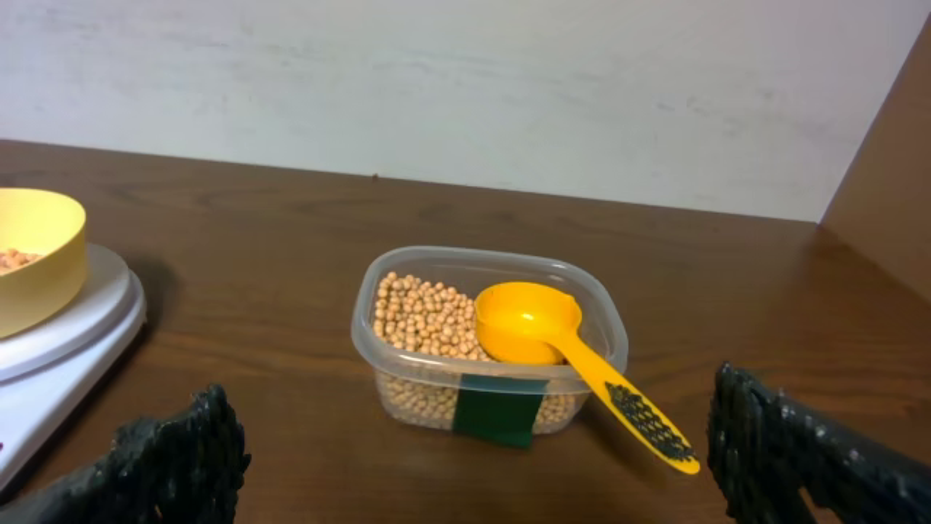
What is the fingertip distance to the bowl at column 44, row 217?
approx. 35 cm
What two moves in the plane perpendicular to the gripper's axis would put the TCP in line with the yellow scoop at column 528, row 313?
4 cm right / 8 cm down
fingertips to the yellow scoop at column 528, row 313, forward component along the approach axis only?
approx. 18 cm
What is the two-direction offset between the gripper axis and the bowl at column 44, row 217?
27 cm left / 3 cm down
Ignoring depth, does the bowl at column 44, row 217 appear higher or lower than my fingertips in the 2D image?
higher
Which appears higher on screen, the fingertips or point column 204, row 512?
the fingertips
